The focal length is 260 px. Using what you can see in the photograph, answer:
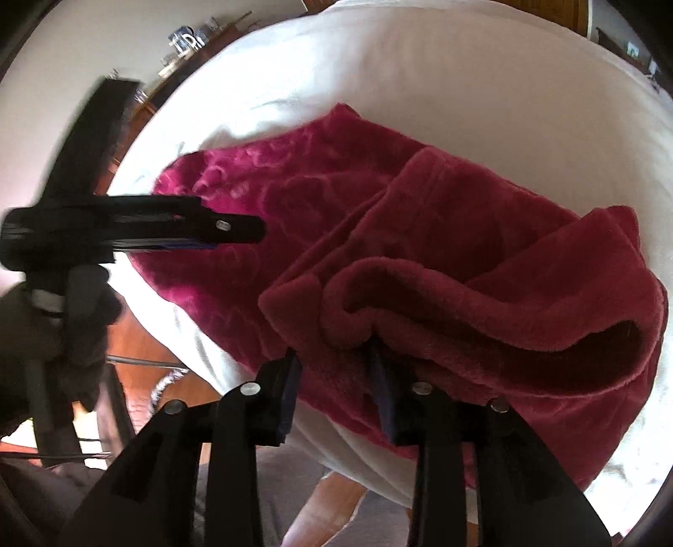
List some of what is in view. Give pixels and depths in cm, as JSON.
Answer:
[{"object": "white cover", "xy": [463, 84], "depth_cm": 21.1}, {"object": "wooden floor", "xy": [133, 339], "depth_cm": 124.8}]

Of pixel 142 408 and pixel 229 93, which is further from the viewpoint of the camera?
pixel 142 408

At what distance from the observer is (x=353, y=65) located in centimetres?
28.1

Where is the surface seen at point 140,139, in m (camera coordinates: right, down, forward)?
(-0.563, -0.392, 0.522)

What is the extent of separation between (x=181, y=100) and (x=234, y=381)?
69.7 centimetres

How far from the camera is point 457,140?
0.641ft

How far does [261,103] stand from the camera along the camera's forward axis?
0.343 metres

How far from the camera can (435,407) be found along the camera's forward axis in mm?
69

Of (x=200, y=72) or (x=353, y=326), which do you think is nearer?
(x=353, y=326)

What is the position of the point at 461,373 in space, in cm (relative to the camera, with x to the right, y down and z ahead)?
(6.2, 4.9, 11.2)

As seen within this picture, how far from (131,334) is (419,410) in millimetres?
1834

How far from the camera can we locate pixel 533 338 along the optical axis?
88 mm

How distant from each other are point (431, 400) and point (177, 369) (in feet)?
4.123

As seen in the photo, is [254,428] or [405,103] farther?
[405,103]

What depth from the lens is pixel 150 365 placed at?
1.041 meters

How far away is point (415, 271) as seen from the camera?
4.19 inches

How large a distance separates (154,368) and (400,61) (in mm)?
1486

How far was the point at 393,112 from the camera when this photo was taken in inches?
9.13
